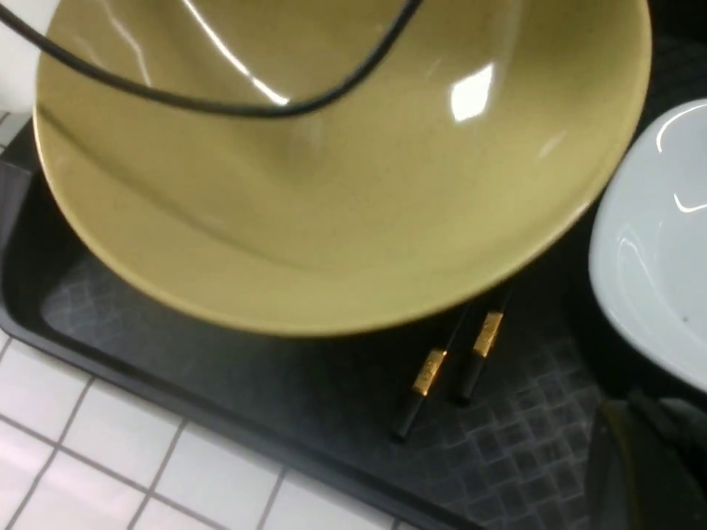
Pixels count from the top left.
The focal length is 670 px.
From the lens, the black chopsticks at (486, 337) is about 0.27 metres away.
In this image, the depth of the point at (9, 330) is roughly 0.32 metres.
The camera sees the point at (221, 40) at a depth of 0.29 metres.
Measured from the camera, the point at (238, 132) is 0.28 metres away.
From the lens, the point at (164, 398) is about 0.29 metres away.
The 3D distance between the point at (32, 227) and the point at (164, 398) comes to 0.11 metres.
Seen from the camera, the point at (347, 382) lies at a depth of 0.28 metres.
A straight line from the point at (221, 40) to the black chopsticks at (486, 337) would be 0.17 metres long.
